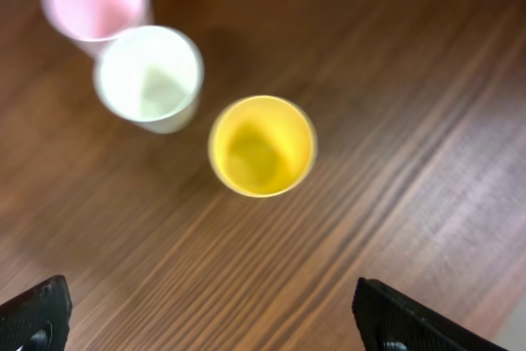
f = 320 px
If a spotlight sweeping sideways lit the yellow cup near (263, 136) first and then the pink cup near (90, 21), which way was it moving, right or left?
left

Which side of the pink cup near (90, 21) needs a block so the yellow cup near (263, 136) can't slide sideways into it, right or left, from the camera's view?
right

